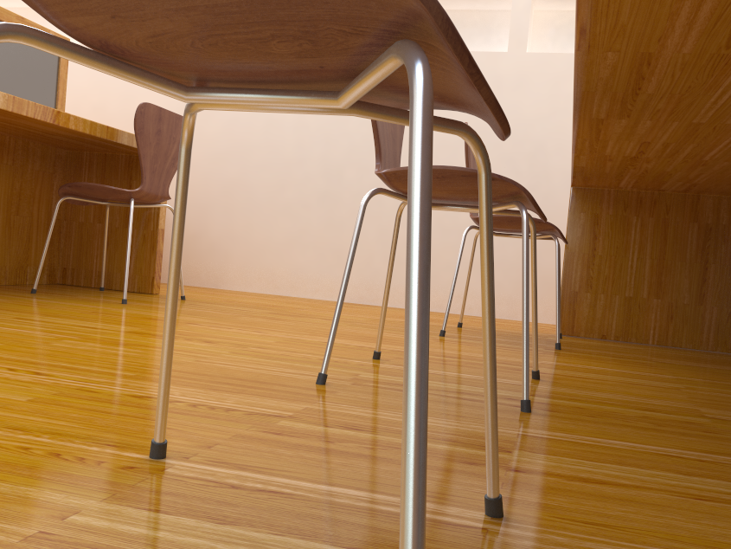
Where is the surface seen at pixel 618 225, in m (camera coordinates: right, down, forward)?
(0.93, -0.18, 2.82)

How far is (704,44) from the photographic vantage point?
1.04m

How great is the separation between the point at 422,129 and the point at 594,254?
259 centimetres

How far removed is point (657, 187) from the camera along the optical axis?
2664 mm

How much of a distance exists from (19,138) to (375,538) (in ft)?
8.97

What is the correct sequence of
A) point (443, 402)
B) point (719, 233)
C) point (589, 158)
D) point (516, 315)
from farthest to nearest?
point (516, 315) → point (719, 233) → point (589, 158) → point (443, 402)

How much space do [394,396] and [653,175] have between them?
1.44m

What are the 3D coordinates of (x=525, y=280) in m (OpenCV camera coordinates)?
(0.27, 0.01, 1.30)

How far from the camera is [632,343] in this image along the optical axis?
2.81m

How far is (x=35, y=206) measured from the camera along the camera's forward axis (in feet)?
9.98

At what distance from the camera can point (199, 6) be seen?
1.40 feet

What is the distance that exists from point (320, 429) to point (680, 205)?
2.16m

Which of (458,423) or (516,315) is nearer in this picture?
(458,423)

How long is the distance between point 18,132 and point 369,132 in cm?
157

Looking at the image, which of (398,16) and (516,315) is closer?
(398,16)

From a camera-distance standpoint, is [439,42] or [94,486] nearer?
[439,42]

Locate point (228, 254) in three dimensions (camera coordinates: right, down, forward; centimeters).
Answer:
(-68, -10, 384)

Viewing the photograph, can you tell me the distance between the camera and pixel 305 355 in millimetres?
1718

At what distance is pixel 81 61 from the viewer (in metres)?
0.52

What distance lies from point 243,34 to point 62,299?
2310mm

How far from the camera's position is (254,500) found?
71 cm

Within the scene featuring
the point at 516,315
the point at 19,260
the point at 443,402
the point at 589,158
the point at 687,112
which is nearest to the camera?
the point at 443,402

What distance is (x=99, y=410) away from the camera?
101cm
